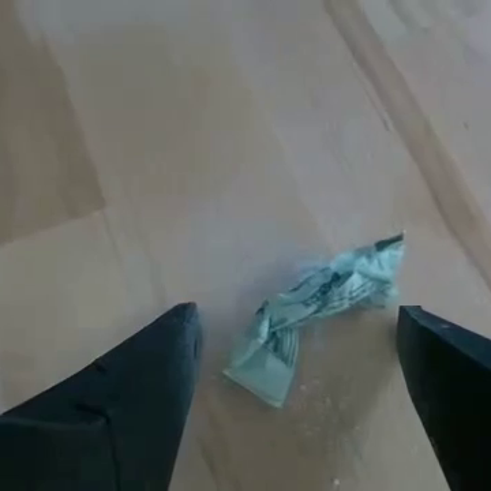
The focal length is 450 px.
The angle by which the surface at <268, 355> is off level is 14 deg.
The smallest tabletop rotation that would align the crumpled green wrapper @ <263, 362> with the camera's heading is 46 deg.
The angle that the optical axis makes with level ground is 74 deg.
